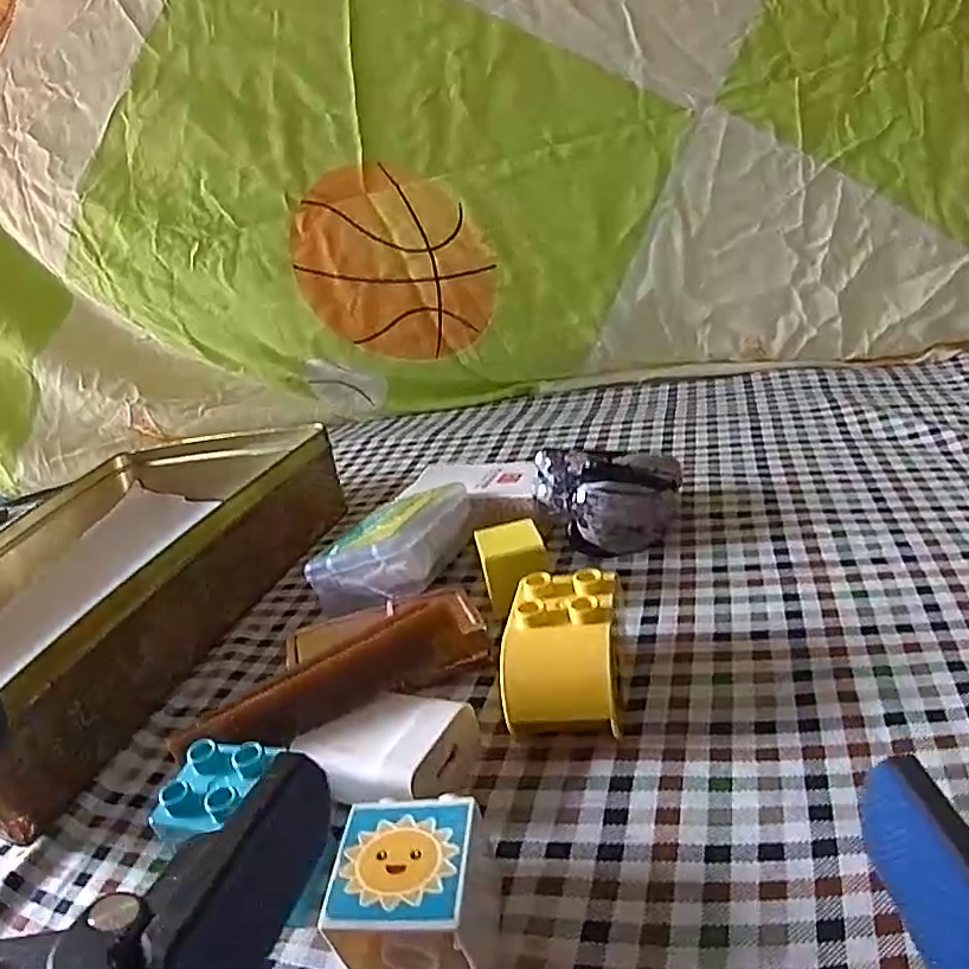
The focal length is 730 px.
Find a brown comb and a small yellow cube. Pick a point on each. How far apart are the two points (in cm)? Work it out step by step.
Brown comb: pixel (337, 681), depth ≈ 21.0 cm
Small yellow cube: pixel (511, 551), depth ≈ 27.7 cm
Offset across the image ≈ 6.1 cm
Depth offset = 27.7 - 21.0 = 6.7 cm
Total distance = √(offset across the image² + depth offset²) = √(6.1² + 6.7²) = 9.1 cm
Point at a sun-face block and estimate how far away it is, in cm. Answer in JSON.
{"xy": [404, 900], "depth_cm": 13.5}
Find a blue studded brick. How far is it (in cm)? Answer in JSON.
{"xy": [218, 788], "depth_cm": 15.5}
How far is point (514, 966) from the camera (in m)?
0.150
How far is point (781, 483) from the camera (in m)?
0.369
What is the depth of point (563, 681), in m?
0.200
